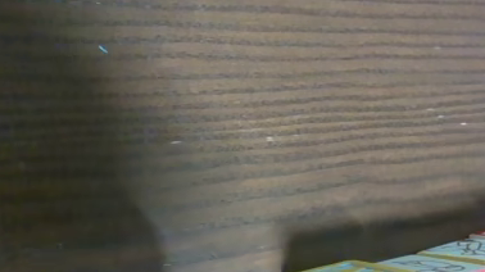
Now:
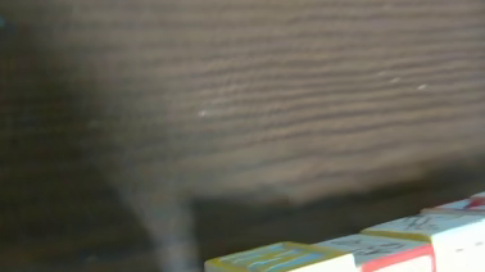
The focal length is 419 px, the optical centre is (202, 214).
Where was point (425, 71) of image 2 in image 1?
[466, 109]
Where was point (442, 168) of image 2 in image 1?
[477, 200]
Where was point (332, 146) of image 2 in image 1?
[380, 175]
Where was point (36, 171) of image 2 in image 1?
[124, 184]
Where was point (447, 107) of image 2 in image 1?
[484, 143]
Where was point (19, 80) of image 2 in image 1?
[116, 101]
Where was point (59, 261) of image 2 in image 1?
[138, 267]
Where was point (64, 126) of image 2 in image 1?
[151, 144]
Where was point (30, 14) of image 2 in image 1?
[129, 43]
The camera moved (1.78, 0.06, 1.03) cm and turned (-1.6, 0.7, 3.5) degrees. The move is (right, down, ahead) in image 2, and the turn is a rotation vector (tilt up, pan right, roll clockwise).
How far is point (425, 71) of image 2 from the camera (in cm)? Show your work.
In image 1: (466, 109)
Lens distortion: small
With the camera's turn undone = (466, 109) rotated by (1.6, -0.7, -3.5) degrees = (454, 81)
Disparity in x = 454 - 425 = 29 px
Pixels from centre = 454 - 202 = 252 px
Depth = (focal length × move right - pixels from centre × move ahead) / disparity = (419 × 1.78 - 252 × 1.03) / 29 = (745.82 - 259.56) / 29 = 486.26 / 29 = 16.8 cm
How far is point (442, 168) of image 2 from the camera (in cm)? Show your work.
In image 1: (477, 200)
Lens distortion: small
With the camera's turn undone = (477, 200) rotated by (1.6, -0.7, -3.5) degrees = (469, 172)
Disparity in x = 469 - 442 = 27 px
Pixels from centre = 469 - 202 = 267 px
Depth = (focal length × move right - pixels from centre × move ahead) / disparity = (419 × 1.78 - 267 × 1.03) / 27 = (745.82 - 275.01) / 27 = 470.81 / 27 = 17.4 cm
